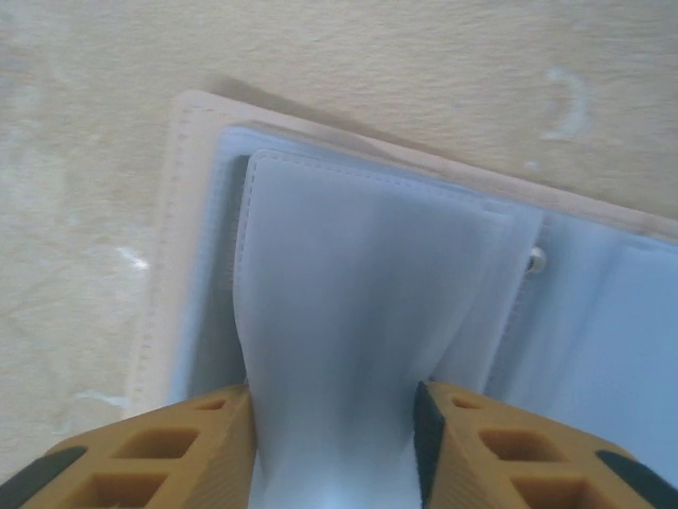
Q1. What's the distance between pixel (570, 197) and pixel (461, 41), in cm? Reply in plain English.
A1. The real-world distance between pixel (570, 197) and pixel (461, 41) is approximately 4.0 cm.

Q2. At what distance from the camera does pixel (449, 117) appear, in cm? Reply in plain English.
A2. The distance between the lens and pixel (449, 117) is 9.0 cm.

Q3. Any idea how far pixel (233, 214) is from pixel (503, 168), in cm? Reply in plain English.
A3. The real-world distance between pixel (233, 214) and pixel (503, 168) is approximately 6.2 cm.

